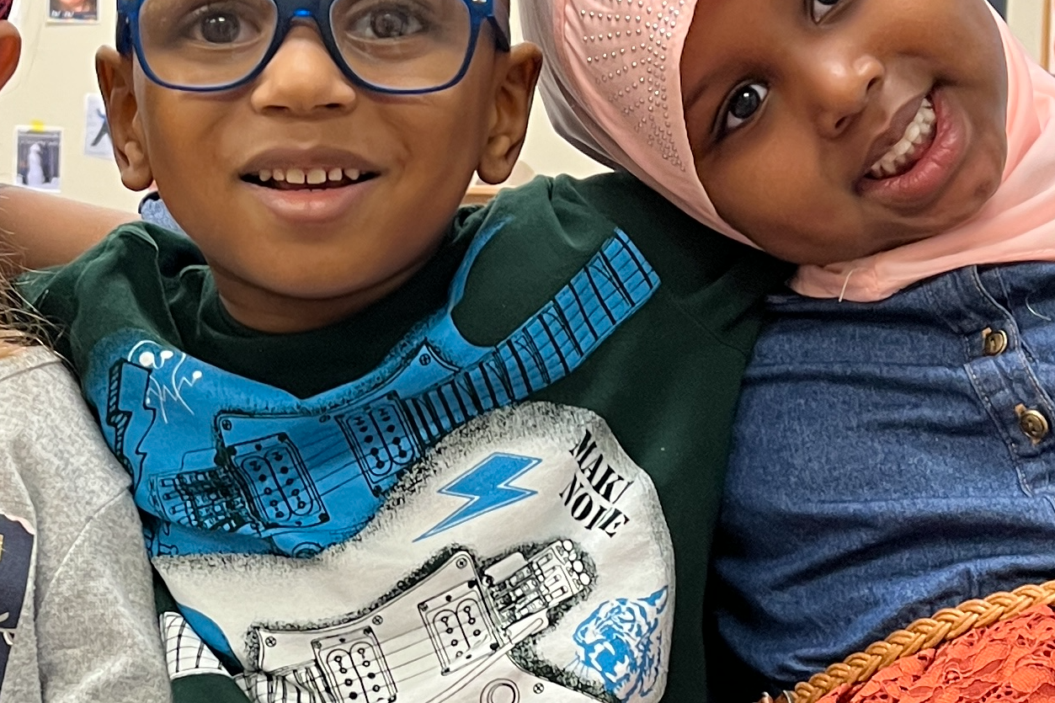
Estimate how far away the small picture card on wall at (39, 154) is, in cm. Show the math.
Edge pixels: (37, 124), (37, 190)
Actual span ≈ 16.5 cm
Span in the image = 190 - 124 = 66 px
Focal length ≈ 1540 px
Depth = focal length × actual span / span in the image = 1540 × 16.5 / 66 = 385.0 cm
